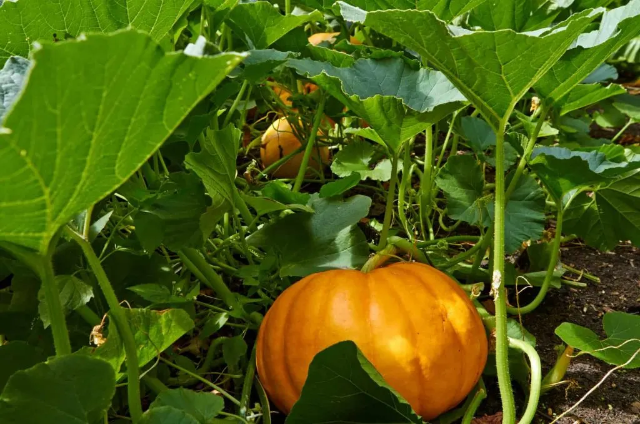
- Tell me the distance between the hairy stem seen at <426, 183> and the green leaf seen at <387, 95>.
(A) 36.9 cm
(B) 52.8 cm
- (A)
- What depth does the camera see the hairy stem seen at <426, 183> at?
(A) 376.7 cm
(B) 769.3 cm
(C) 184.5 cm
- (C)
